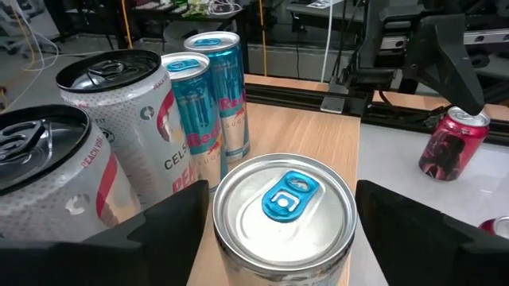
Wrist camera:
Q1. If I nudge the blue can at (216,44) away from the red Coca-Cola can at (495,226), which way does it travel in the photo, left or right?
A1. left

Q2. Suppose the image were accidentally flipped horizontally. Would the red Coca-Cola can at (495,226) then show up to the right or left of the blue can at (216,44)?
A2. left

